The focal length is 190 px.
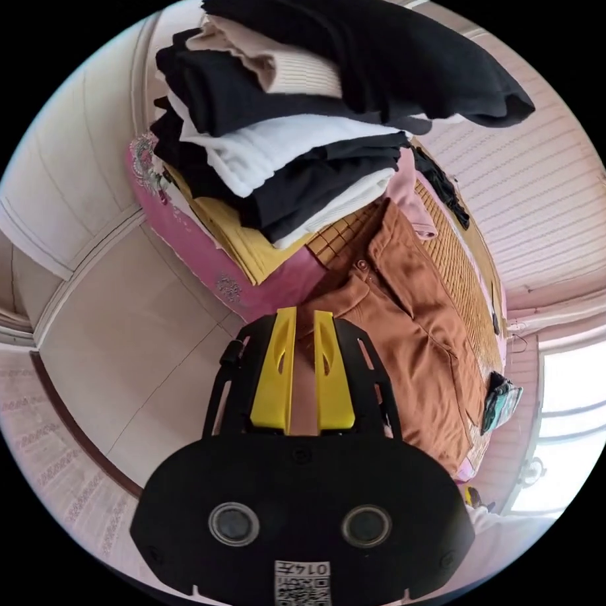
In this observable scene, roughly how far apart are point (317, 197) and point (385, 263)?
250mm

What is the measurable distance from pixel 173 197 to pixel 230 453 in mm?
364

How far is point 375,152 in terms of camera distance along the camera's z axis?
0.516 ft

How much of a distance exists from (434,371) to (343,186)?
1.475ft

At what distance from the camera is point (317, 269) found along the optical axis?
310mm

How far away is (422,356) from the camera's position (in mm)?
341

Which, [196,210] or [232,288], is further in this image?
[232,288]

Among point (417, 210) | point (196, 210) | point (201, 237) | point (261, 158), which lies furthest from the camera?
point (417, 210)

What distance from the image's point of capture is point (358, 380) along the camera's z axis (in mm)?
74

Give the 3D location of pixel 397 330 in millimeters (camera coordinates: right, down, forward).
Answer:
(180, 51, 324)

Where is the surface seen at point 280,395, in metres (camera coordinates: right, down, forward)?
(-0.009, 0.037, 0.069)

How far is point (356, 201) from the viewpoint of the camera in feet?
0.668

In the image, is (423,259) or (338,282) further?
(423,259)

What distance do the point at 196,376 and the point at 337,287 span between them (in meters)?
0.621

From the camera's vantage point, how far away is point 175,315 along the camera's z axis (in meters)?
0.615

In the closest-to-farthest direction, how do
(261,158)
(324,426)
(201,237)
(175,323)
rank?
(324,426)
(261,158)
(201,237)
(175,323)

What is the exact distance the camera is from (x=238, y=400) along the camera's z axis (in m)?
0.065

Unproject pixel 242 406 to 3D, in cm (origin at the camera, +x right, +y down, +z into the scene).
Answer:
(-2.4, 4.0, 6.3)

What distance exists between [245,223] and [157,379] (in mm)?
714

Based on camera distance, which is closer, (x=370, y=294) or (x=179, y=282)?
(x=370, y=294)

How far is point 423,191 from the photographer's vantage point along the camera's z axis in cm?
64.8

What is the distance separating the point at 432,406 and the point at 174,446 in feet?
2.900

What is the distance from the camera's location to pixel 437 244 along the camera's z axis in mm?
550
